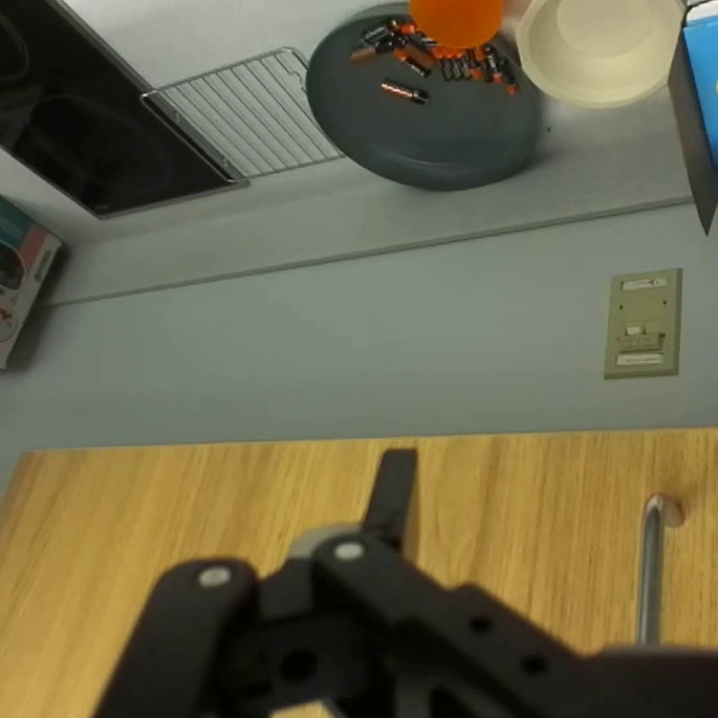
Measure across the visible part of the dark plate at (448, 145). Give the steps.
Real size ≈ 25.4 cm
Edge pixels: (311, 63), (537, 138)
Size in the image = √((537 − 311)² + (138 − 63)²) = 238 px
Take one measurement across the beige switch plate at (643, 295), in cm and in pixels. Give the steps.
Real size ≈ 6.7 cm
Edge pixels: (608, 322), (678, 325)
Size in the image = √((678 − 608)² + (325 − 322)²) = 70 px
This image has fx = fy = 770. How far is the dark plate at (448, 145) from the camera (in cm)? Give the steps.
Depth = focal length × real size ÷ size in the image = 770 × 25.4 ÷ 238 = 82.2 cm
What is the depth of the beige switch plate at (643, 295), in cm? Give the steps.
Depth = focal length × real size ÷ size in the image = 770 × 6.7 ÷ 70 = 73.7 cm
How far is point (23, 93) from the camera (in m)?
0.945
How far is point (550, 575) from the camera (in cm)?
30.4
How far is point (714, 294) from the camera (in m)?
0.723
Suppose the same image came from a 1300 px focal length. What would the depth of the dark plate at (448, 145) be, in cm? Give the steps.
Depth = focal length × real size ÷ size in the image = 1300 × 25.4 ÷ 238 = 138.7 cm
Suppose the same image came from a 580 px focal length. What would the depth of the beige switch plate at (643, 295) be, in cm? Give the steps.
Depth = focal length × real size ÷ size in the image = 580 × 6.7 ÷ 70 = 55.5 cm
